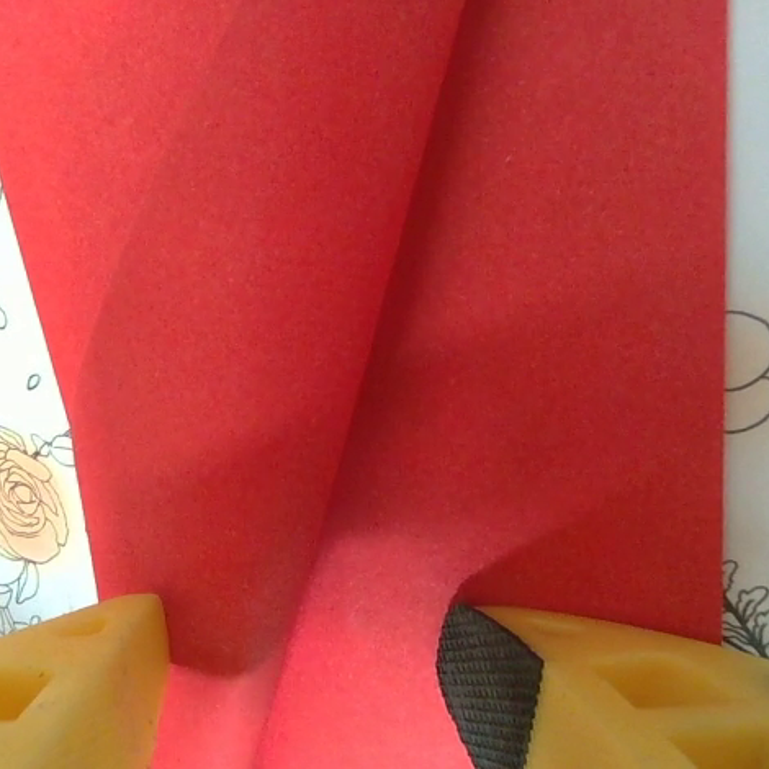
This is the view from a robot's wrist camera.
[request] How far is the red paper at x=210, y=148 from the tool's pointing line, up or down, in the wrist camera image? Reply in plain English.
[reply] It's 2.5 inches up.
[request] Tell me whether the red paper at x=210, y=148 sits left of the fingers. Write 1 for yes and 0 for no.
[reply] 1
[request] How far away does the red paper at x=210, y=148 sit from the point where this was shot? Reply in plain English.
[reply] The camera is 2.8 inches from the red paper at x=210, y=148.
